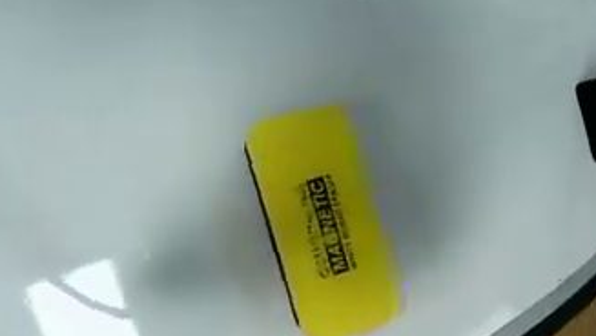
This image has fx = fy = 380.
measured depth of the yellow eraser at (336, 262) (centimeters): 17.5
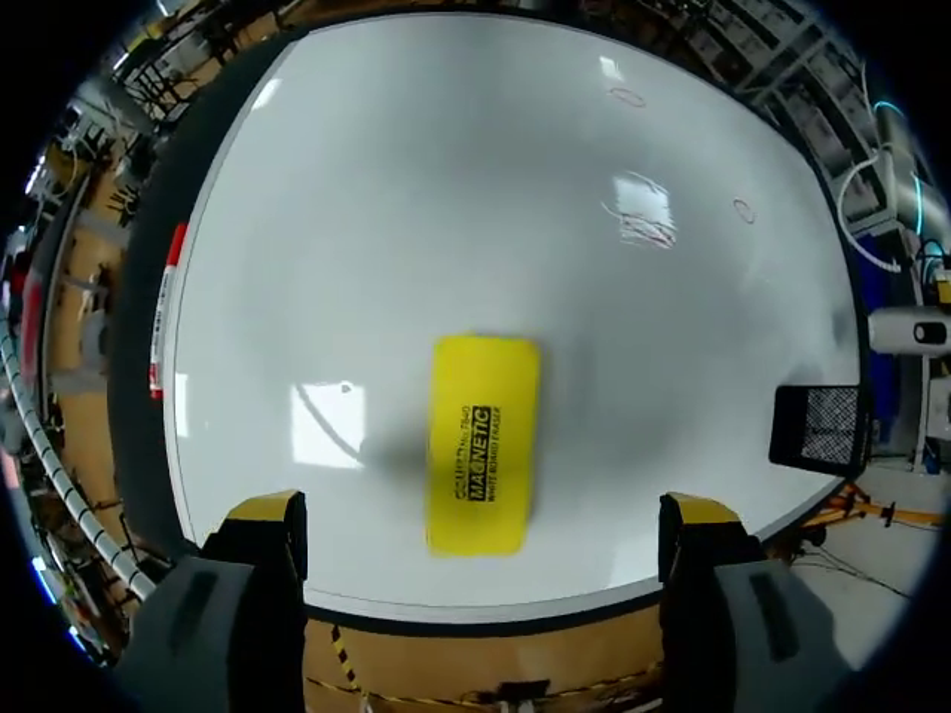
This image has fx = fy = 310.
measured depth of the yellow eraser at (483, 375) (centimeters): 14.1
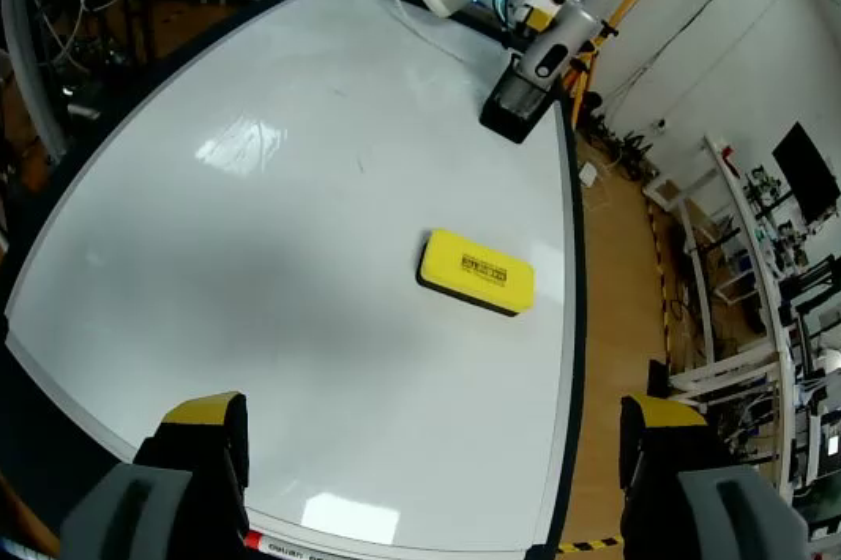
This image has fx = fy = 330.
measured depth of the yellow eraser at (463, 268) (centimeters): 28.9
